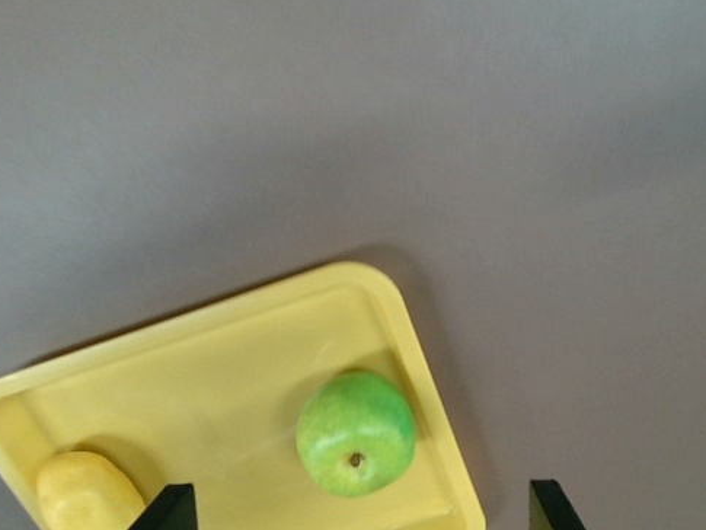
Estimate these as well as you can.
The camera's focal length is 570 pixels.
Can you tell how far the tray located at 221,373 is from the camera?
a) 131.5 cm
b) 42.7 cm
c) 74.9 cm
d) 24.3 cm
b
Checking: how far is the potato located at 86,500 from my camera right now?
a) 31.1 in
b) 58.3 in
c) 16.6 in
c
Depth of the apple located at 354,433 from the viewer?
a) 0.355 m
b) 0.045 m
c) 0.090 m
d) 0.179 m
a
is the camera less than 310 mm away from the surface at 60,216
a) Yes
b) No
b
